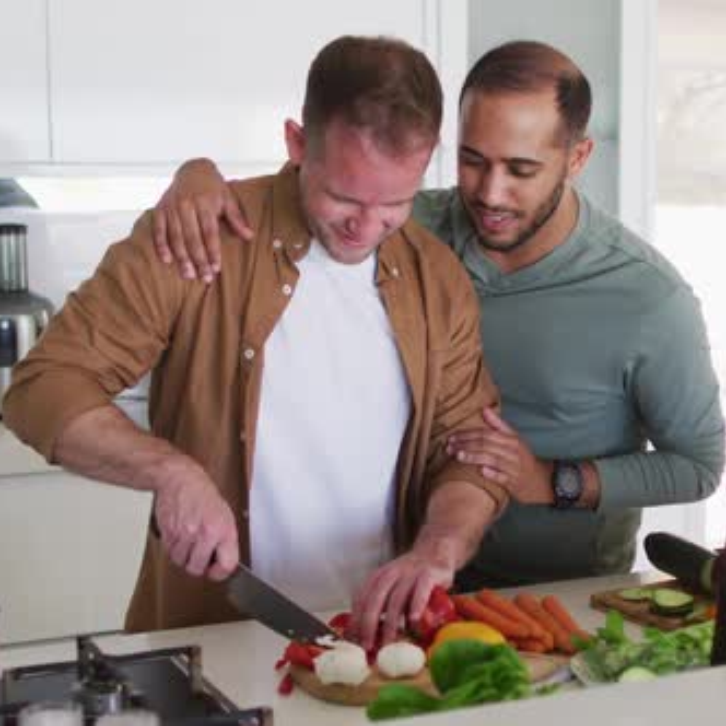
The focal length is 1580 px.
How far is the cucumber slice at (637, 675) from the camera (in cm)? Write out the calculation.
Edge pixels: (616, 679), (656, 674)
True span ≈ 4.0 cm
Span in pixels = √((656 - 616)² + (679 - 674)²) = 40 px
Distance = focal length · true span / span in pixels = 1580 · 4.0 / 40 = 158.0 cm
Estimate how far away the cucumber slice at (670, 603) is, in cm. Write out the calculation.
Edge pixels: (651, 601), (694, 601)
True span ≈ 5.4 cm
Span in pixels = 694 - 651 = 43 px
Distance = focal length · true span / span in pixels = 1580 · 5.4 / 43 = 198.4 cm
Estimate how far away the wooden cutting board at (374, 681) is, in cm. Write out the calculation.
Edge pixels: (293, 689), (568, 673)
True span ≈ 29.3 cm
Span in pixels = √((568 - 293)² + (689 - 673)²) = 275 px
Distance = focal length · true span / span in pixels = 1580 · 29.3 / 275 = 168.3 cm
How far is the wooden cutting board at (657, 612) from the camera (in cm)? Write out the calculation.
Edge pixels: (590, 598), (713, 613)
True span ≈ 15.8 cm
Span in pixels = √((713 - 590)² + (613 - 598)²) = 124 px
Distance = focal length · true span / span in pixels = 1580 · 15.8 / 124 = 201.3 cm
